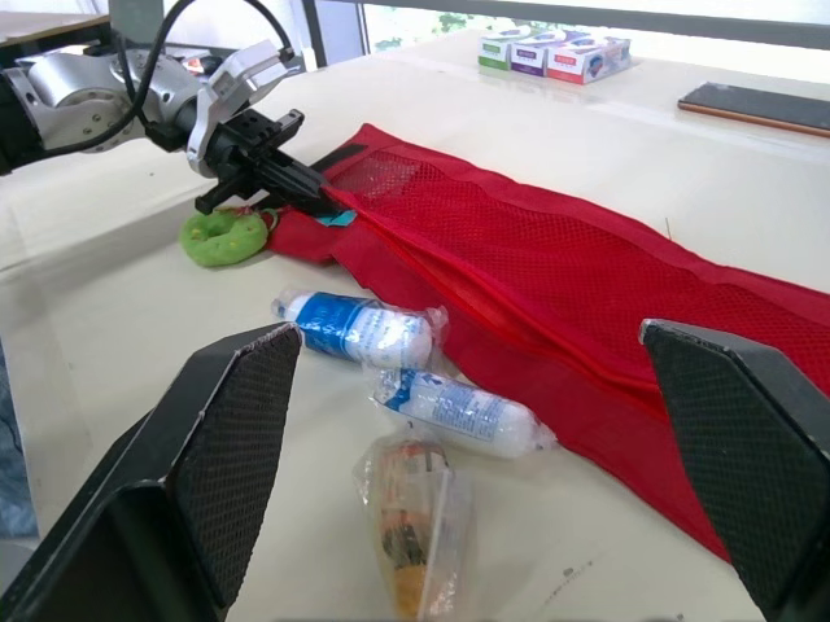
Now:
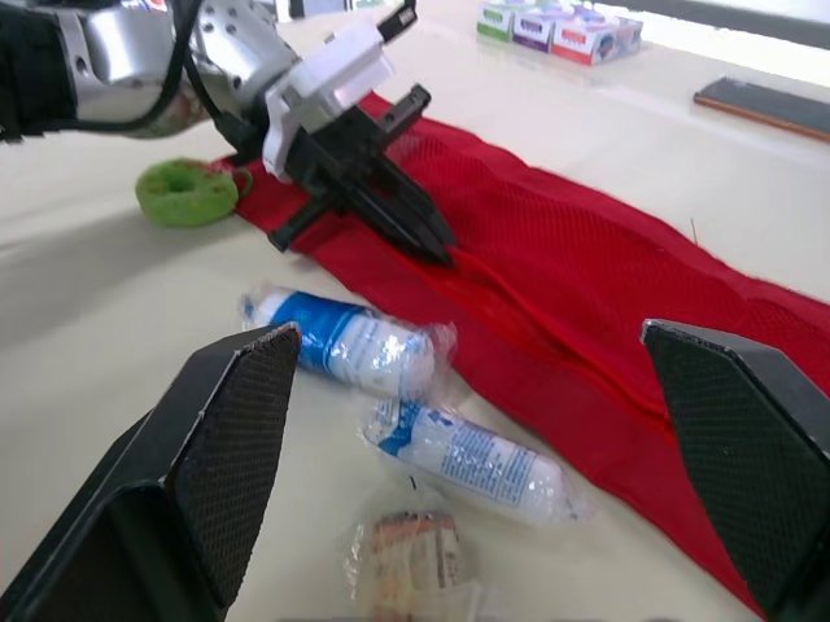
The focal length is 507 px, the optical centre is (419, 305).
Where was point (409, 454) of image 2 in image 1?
[408, 408]
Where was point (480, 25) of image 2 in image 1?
[481, 58]
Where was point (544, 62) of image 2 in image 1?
[541, 86]
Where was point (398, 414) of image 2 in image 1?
[400, 379]
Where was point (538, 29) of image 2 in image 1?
[533, 56]
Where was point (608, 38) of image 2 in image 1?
[597, 58]
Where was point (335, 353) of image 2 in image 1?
[349, 338]
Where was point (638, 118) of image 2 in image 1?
[625, 128]
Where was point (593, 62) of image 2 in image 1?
[585, 81]
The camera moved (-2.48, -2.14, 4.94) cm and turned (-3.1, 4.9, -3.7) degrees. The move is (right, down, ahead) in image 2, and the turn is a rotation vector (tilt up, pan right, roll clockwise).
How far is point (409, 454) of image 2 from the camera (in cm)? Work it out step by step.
In image 1: (408, 408)
Lens distortion: small
With the camera's turn undone = (408, 408) rotated by (3.1, -4.9, 3.7) degrees = (359, 378)
Shift in y = 378 − 454 = -76 px
Pixels from centre = 378 − 305 = 73 px
Depth = (focal length × move down − pixels from centre × move ahead) / shift = (507 × (-2.14) − 73 × 4.94) / (-76) = (-1084.98 − 360.62) / (-76) = -1445.6 / (-76) = 19.0 cm
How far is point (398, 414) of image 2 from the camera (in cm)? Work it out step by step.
In image 1: (400, 379)
Lens distortion: small
With the camera's turn undone = (400, 379) rotated by (3.1, -4.9, 3.7) degrees = (353, 349)
Shift in y = 349 − 414 = -65 px
Pixels from centre = 349 − 305 = 44 px
Depth = (focal length × move down − pixels from centre × move ahead) / shift = (507 × (-2.14) − 44 × 4.94) / (-65) = (-1084.98 − 217.36) / (-65) = -1302.34 / (-65) = 20.0 cm
